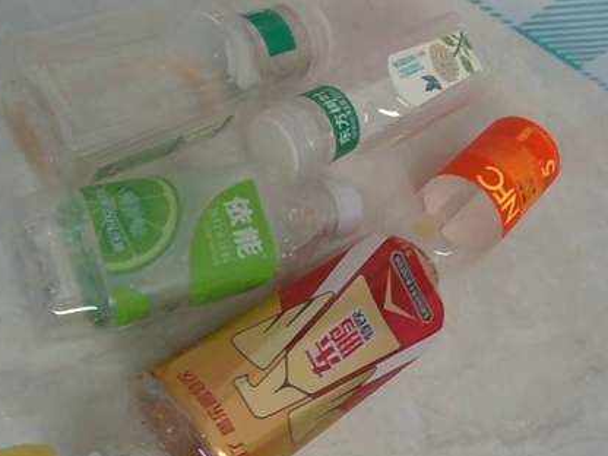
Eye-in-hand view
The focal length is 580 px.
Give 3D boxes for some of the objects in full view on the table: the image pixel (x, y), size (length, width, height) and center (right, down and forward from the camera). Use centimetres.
clear plastic bottle: [399, 86], [15.4, 5.2, 6.0], [3.5, -6.7, 33.5] cm

